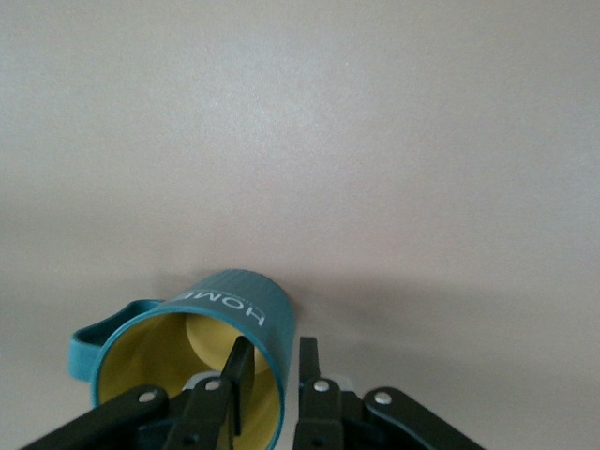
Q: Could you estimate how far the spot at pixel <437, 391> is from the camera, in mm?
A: 236 millimeters
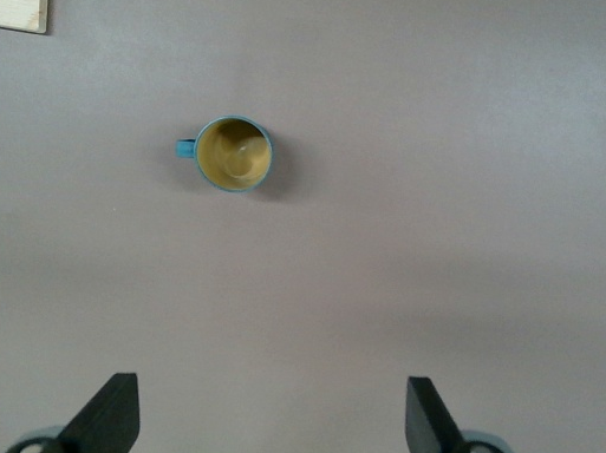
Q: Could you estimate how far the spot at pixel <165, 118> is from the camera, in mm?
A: 568 millimeters
